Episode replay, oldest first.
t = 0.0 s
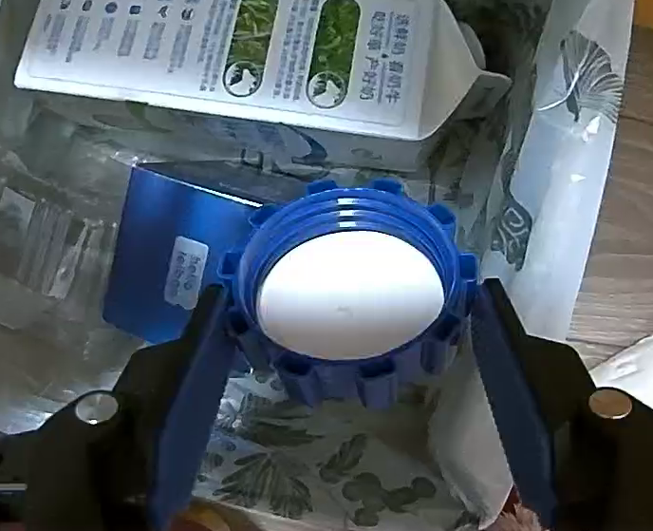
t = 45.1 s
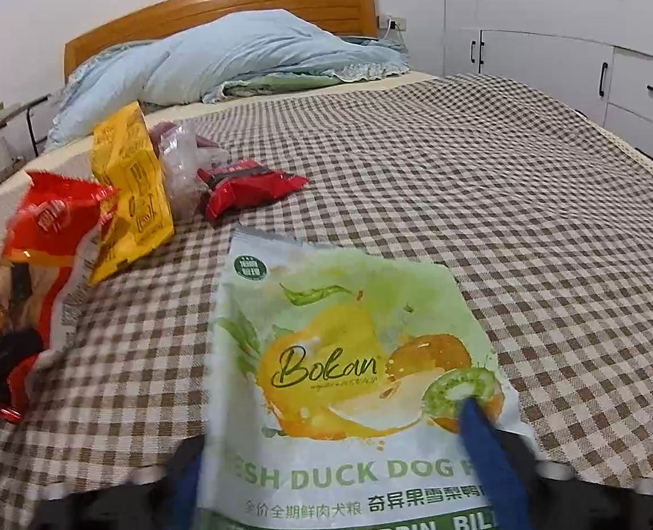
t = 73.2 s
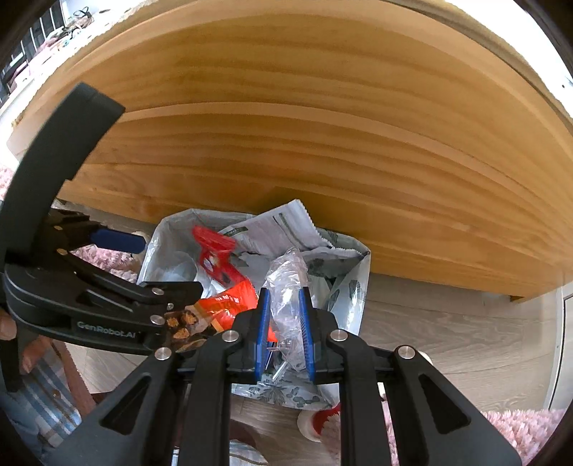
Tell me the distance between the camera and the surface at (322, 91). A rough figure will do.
About 0.10 m from the camera.
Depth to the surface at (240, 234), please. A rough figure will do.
The depth is 0.25 m.
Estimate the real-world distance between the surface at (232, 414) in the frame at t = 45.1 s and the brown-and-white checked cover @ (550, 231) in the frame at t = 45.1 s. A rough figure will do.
About 0.23 m apart.
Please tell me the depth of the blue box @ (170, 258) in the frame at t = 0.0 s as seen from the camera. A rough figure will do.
Estimated at 0.20 m.
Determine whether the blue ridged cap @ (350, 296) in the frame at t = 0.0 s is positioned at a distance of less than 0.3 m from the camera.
yes
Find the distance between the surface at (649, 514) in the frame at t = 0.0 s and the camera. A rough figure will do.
Its depth is about 0.06 m.
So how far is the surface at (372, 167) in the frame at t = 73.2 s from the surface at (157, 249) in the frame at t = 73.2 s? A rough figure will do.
Somewhere around 0.24 m.
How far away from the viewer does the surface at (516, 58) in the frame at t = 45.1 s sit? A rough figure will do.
Around 1.15 m.
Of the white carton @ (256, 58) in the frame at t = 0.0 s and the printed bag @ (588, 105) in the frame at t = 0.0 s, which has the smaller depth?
The nearer one is the printed bag.
